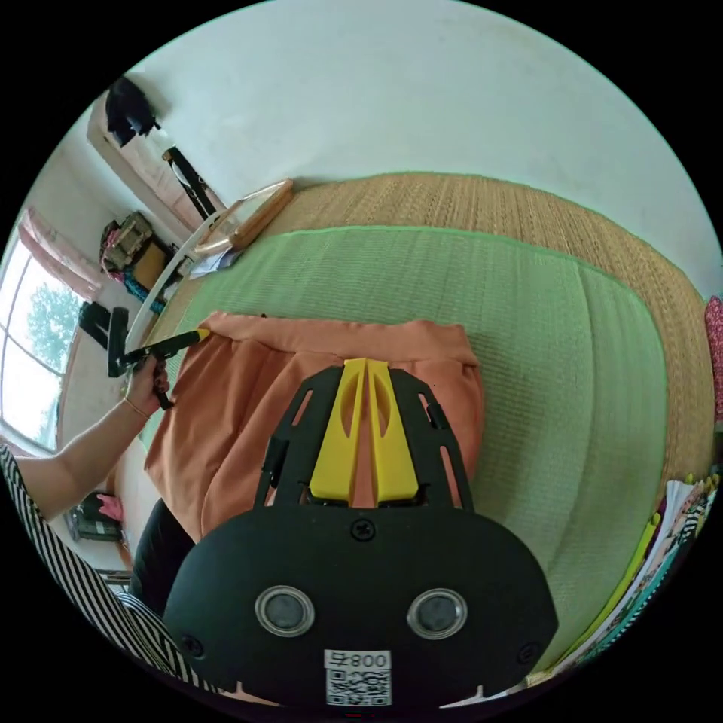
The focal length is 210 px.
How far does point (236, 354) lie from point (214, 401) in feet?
0.30

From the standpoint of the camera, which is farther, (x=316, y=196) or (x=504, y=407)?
(x=316, y=196)

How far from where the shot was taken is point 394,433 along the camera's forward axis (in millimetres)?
78

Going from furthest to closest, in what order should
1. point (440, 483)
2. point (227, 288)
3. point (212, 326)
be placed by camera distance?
point (227, 288)
point (212, 326)
point (440, 483)

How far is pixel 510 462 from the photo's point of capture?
200 millimetres

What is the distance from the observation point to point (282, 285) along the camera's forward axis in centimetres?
42.1

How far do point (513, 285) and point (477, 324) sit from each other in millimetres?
103

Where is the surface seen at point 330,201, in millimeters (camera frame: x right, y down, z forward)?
(-98, -491, 510)

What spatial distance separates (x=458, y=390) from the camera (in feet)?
0.67

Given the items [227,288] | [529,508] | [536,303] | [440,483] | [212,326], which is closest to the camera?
[440,483]

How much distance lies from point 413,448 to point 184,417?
44.3cm

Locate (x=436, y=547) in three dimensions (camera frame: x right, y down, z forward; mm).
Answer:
(18, 45, 40)

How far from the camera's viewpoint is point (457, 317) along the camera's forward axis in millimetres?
282

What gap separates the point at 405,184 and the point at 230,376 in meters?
0.62

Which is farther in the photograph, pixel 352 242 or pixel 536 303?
pixel 352 242

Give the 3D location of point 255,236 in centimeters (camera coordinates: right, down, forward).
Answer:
(-35.4, -42.5, 56.1)

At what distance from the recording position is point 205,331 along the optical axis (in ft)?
1.24

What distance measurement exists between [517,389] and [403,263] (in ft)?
0.89

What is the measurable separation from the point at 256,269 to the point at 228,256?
7.78 inches

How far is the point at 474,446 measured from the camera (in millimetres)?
184

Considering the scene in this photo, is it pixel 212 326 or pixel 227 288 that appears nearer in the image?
pixel 212 326

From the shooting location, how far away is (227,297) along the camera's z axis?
0.49 m

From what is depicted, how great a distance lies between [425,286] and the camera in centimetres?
31.5
